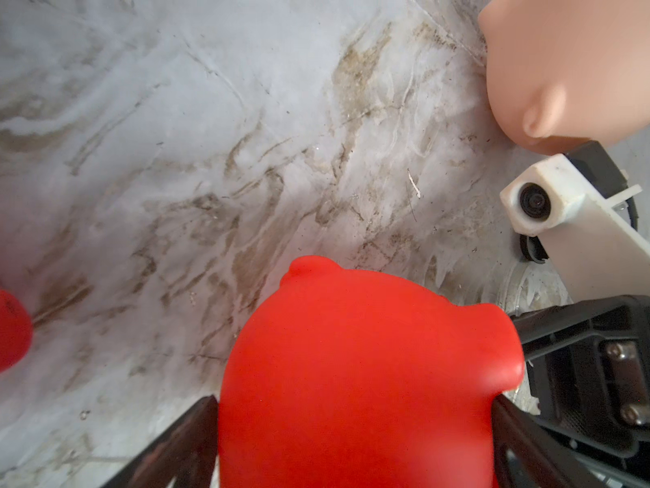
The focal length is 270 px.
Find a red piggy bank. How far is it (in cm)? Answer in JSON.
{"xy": [366, 375], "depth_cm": 8.0}
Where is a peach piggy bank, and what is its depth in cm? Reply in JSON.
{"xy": [596, 68], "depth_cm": 13.1}
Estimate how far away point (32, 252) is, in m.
0.12
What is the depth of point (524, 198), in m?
0.15
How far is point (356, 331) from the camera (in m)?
0.08
